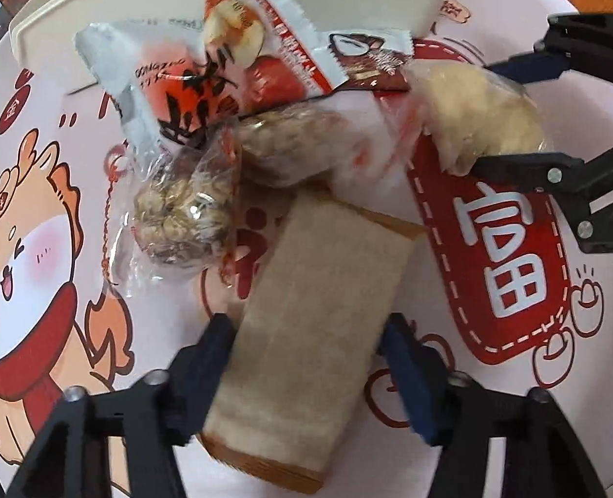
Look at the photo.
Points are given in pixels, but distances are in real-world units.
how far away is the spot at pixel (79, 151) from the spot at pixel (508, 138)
250 mm
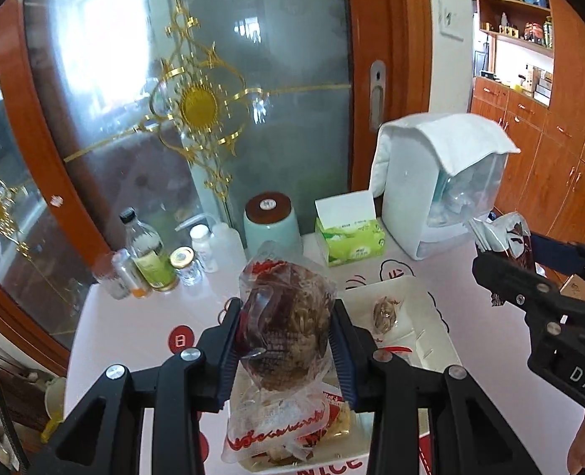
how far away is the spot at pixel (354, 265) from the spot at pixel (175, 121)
442 mm
